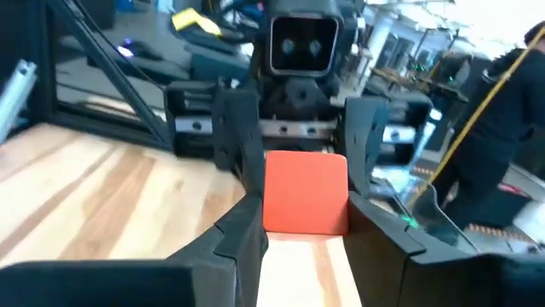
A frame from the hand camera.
For the orange block located at (305, 208), the width is 1.2 inches.
The depth of the orange block located at (305, 208) is 3.9 inches.
